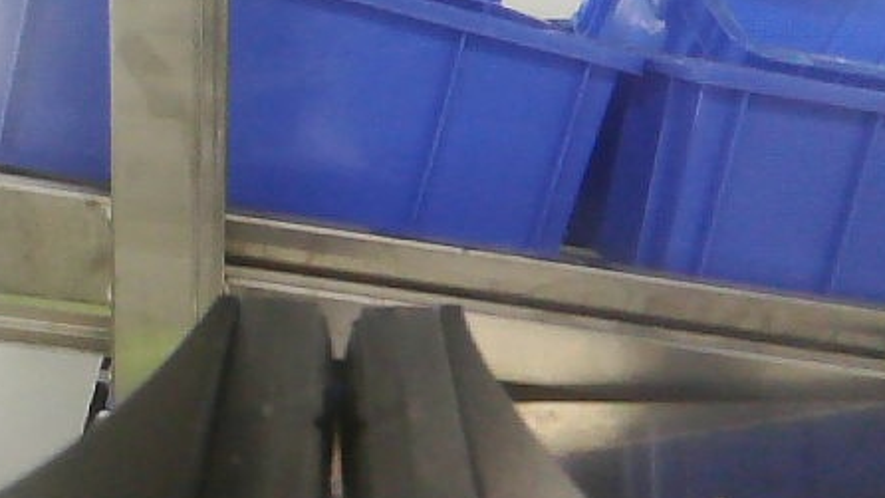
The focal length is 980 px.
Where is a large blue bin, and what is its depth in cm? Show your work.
Position in the image: (755, 177)
Endpoints: (781, 285), (815, 80)
Span in the image = √((815 - 781)² + (285 - 80)²) = 208 px
Physical span ≈ 14.4 cm
Depth = focal length · physical span / span in the image = 980 · 14.4 / 208 = 67.8 cm
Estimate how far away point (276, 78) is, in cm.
66.1
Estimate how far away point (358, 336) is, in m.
0.102
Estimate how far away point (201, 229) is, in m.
0.553
